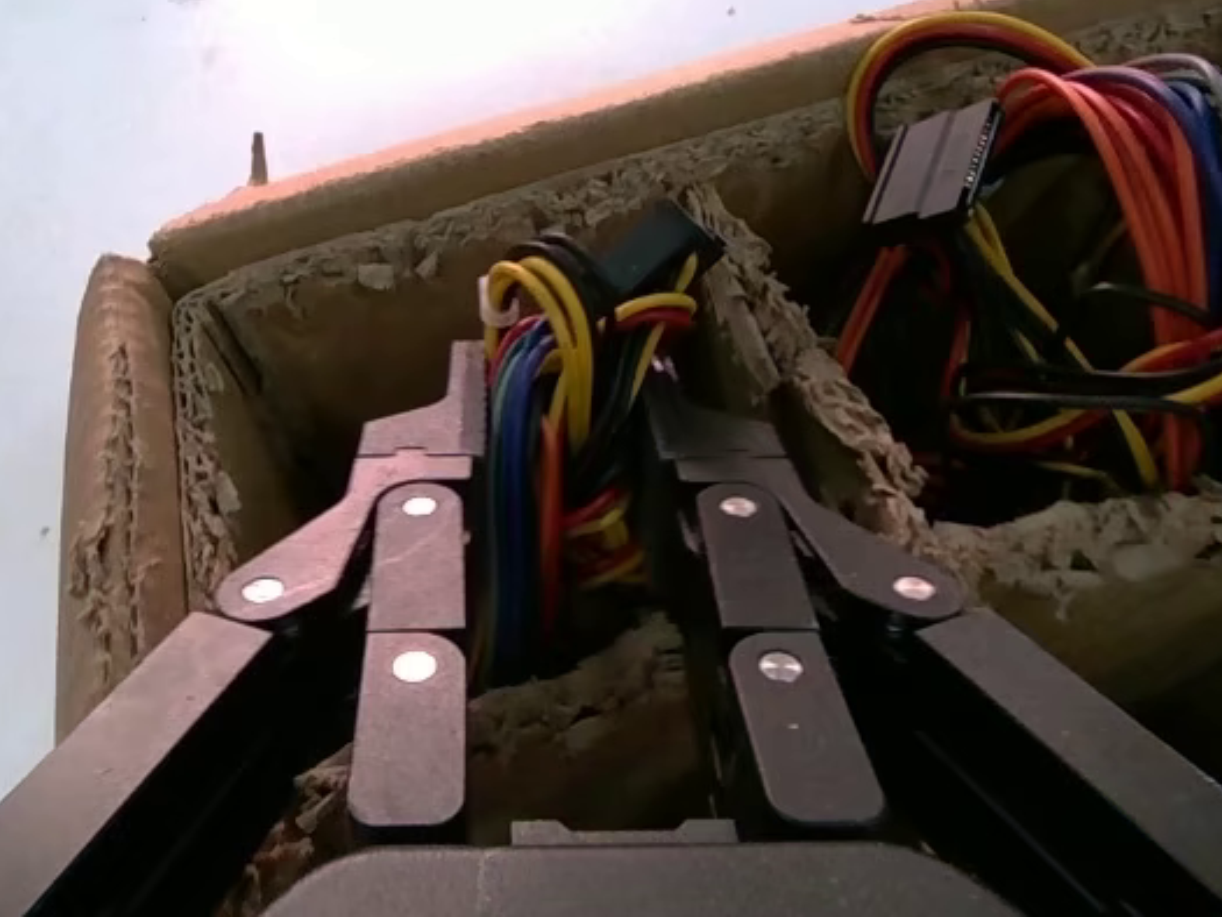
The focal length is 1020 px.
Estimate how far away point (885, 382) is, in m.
0.193
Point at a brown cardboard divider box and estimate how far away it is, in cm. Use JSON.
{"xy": [268, 336], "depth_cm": 18.3}
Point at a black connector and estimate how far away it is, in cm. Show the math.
Location: (939, 150)
Edges: (910, 236), (952, 113)
Size in pixels = √((952 − 910)² + (236 − 113)²) = 130 px
Physical size ≈ 2.0 cm
Distance = focal length × physical size ÷ size in pixels = 1020 × 2.0 ÷ 130 = 15.7 cm
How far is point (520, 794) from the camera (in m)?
0.140
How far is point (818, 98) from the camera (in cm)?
18.1
